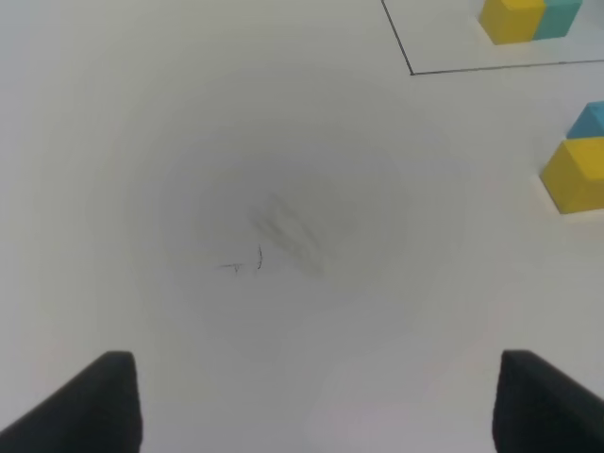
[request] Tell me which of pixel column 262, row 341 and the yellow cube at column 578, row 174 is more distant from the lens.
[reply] yellow cube at column 578, row 174
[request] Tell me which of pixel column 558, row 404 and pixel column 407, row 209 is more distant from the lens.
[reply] pixel column 407, row 209
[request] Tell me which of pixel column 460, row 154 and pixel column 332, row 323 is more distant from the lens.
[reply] pixel column 460, row 154
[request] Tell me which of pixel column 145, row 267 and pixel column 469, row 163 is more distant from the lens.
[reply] pixel column 469, row 163
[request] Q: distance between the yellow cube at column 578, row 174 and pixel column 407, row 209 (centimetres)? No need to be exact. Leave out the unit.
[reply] 12
